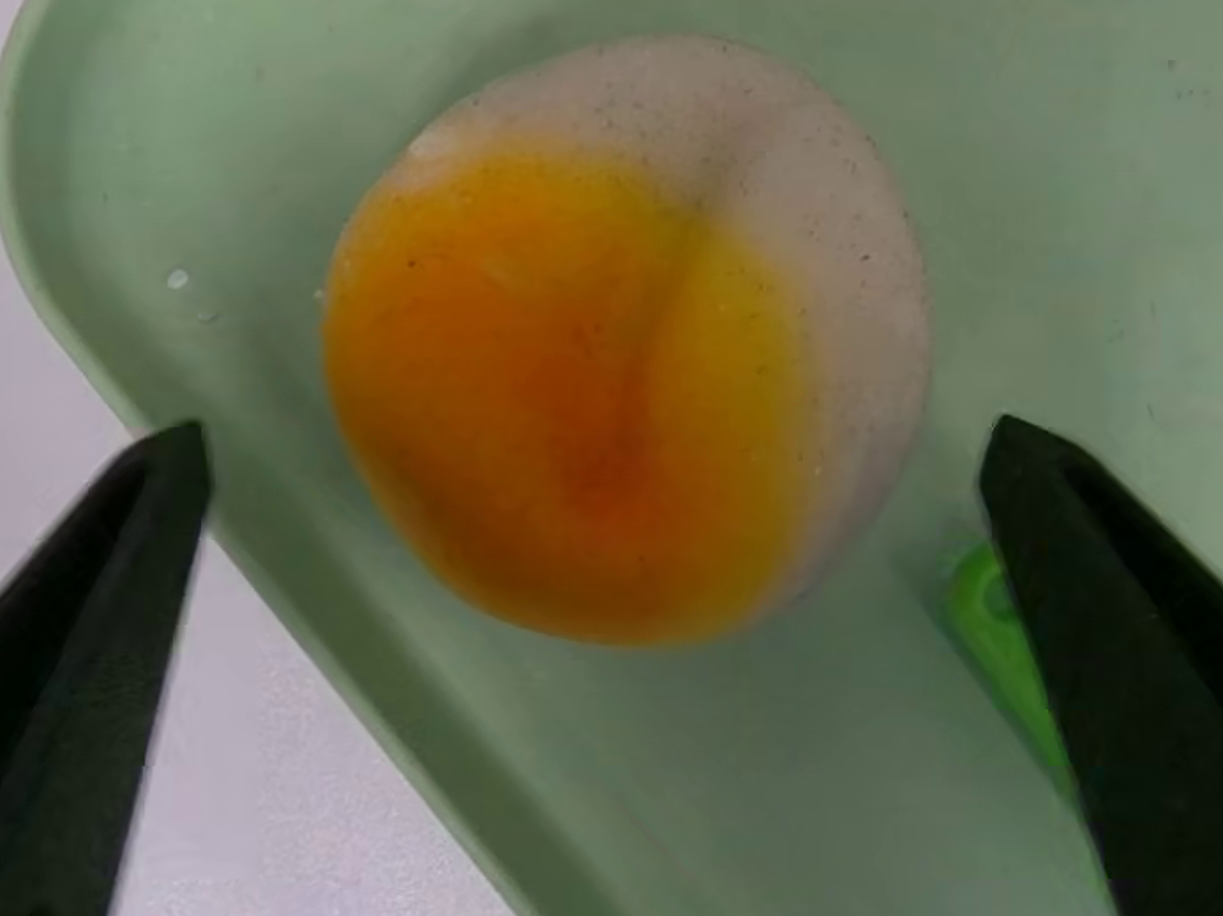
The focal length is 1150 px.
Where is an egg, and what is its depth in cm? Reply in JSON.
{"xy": [629, 323], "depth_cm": 11.1}
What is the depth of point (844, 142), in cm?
11.6
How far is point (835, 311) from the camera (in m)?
0.111
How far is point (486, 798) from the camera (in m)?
0.159
